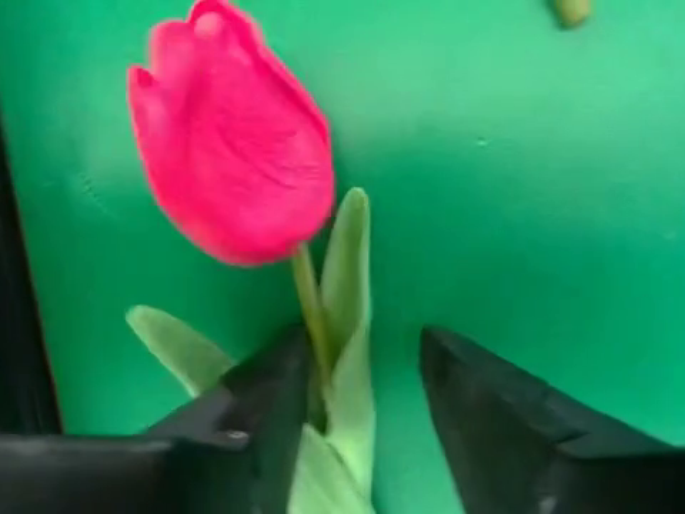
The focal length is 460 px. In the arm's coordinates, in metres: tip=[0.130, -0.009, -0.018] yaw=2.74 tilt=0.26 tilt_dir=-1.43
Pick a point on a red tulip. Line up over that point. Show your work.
Red tulip: at (230, 123)
Where the gripper would land: (355, 342)
Offset right in the picture ≈ -0.020 m
Offset up in the picture ≈ 0.046 m
Picture right, in the arm's axes = (cos(yaw), sin(yaw)) = (cos(2.74), sin(2.74)) = (-0.920, 0.391)
Picture up, in the arm's axes = (-sin(yaw), cos(yaw)) = (-0.391, -0.920)
Move = offset right * picture right + offset up * picture up = -0.020 * (-0.920, 0.391) + 0.046 * (-0.391, -0.920) = (0.000, -0.050) m
Target = tip + move = (0.130, -0.009) + (0.000, -0.050) = (0.130, -0.059) m
Length of the move = sqrt(0.000^2 + (-0.050)^2) = 0.050 m
Lined up already (within 0.02 m)? 0.050 >= 0.02, so no
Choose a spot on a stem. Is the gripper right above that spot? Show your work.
Stem: at (303, 269)
Where the gripper would land: (355, 342)
Offset right in the picture ≈ -0.010 m
Offset up in the picture ≈ 0.019 m
Picture right, in the arm's axes = (cos(yaw), sin(yaw)) = (cos(2.74), sin(2.74)) = (-0.920, 0.391)
Picture up, in the arm's axes = (-sin(yaw), cos(yaw)) = (-0.391, -0.920)
Move = offset right * picture right + offset up * picture up = -0.010 * (-0.920, 0.391) + 0.019 * (-0.391, -0.920) = (0.002, -0.021) m
Target = tip + move = (0.130, -0.009) + (0.002, -0.021) = (0.132, -0.030) m
Length of the move = sqrt(0.002^2 + (-0.021)^2) = 0.021 m
Lined up (within 0.02 m)? 0.021 >= 0.02, so no
